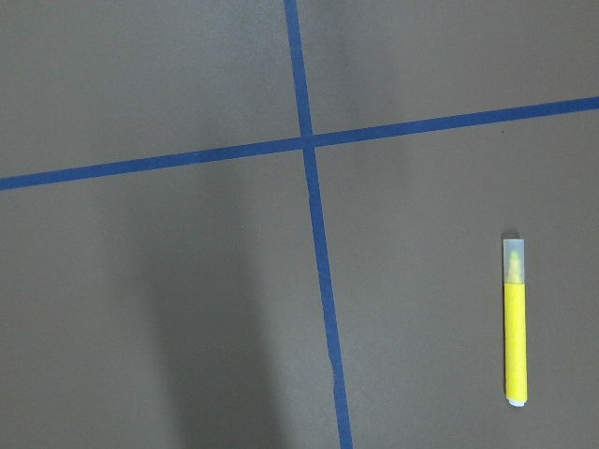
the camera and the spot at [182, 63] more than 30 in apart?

No

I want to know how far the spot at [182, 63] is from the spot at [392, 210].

About 8.5 in apart.

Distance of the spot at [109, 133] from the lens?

The depth is 14.4 in.

